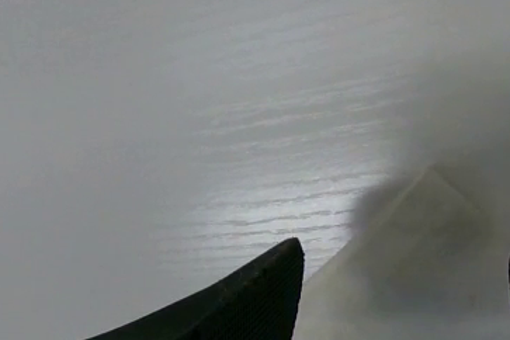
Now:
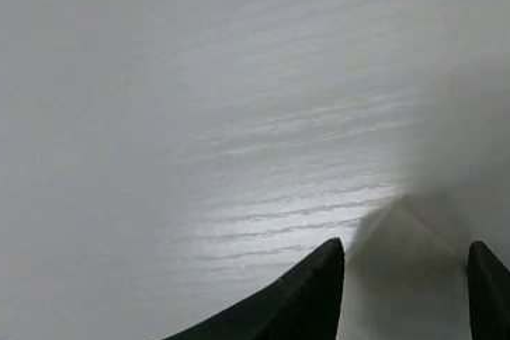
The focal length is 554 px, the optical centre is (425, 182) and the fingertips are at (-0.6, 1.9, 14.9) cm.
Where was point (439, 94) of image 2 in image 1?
[445, 75]
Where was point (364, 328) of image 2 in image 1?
[382, 287]
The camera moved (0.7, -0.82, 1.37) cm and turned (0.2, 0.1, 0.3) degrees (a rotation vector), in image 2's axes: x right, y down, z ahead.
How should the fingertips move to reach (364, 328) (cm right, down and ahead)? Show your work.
Same point in image 1: (382, 287)
Lens distortion: small
Without the rotation = (382, 287) rotated by (-0.2, -0.1, -0.3) degrees = (382, 289)
Disparity in y = 289 − 328 = -39 px
Pixels from centre = 289 − 182 = 107 px
Depth = (focal length × move down − pixels from centre × move ahead) ÷ disparity = (554 × (-0.82) − 107 × 1.37) ÷ (-39) = (-454.28 − 146.59) ÷ (-39) = -600.87 ÷ (-39) = 15.4 cm
Right of the camera = (x − centre x) × depth ÷ focal length = (364 − 425) × 15.4 ÷ 554 = -1.7 cm
Down from the camera = (y − centre y) × depth ÷ focal length = (328 − 182) × 15.4 ÷ 554 = 4.1 cm
Offset = (right, down, depth) − fingertips = (-1.7, 4.1, 15.4) − (-0.6, 1.9, 14.9) = (-1.1, 2.2, 0.5) cm
Between the fingers? maybe
